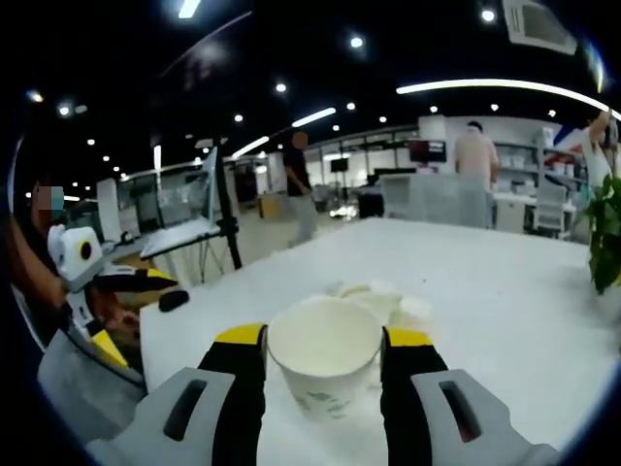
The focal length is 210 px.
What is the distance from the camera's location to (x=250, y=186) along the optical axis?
5613 mm

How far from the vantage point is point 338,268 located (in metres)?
0.584

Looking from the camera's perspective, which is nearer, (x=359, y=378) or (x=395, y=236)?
(x=359, y=378)

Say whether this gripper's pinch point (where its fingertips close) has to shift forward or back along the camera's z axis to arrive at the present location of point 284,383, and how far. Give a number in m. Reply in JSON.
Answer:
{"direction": "forward", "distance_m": 0.099}

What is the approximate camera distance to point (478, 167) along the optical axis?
1573mm

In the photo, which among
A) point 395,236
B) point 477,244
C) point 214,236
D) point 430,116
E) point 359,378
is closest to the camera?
point 359,378

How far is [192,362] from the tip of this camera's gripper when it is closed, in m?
0.303

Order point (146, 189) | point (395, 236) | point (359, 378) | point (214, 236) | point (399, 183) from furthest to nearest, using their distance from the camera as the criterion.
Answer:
point (146, 189) > point (399, 183) > point (395, 236) > point (214, 236) > point (359, 378)

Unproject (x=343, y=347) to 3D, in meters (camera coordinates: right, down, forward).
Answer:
(0.012, 0.055, 0.092)

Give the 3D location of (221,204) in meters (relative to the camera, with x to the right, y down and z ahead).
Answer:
(-0.357, -0.117, 0.683)

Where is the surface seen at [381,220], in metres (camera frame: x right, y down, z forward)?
(0.345, -0.087, 1.111)

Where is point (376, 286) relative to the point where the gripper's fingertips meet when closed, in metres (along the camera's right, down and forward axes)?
(0.077, 0.023, 0.177)

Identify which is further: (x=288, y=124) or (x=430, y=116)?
(x=288, y=124)

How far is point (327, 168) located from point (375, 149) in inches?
57.35

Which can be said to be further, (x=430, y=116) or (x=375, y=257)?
(x=430, y=116)

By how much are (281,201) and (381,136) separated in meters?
3.328

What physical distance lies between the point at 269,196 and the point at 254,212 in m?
0.823

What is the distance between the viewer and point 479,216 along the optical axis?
755 millimetres

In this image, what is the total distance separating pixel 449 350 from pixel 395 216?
70.35 inches

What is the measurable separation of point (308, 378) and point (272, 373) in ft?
0.719

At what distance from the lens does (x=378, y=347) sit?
89 mm

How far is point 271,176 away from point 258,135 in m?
1.277

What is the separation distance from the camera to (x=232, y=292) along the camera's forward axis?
0.490 m

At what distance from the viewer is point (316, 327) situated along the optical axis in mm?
104

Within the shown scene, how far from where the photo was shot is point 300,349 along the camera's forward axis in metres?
0.094

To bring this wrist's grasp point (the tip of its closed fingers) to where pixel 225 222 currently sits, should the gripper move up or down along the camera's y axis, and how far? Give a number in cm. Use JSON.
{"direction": "up", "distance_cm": 10.5}

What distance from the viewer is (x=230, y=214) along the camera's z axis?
2.335ft
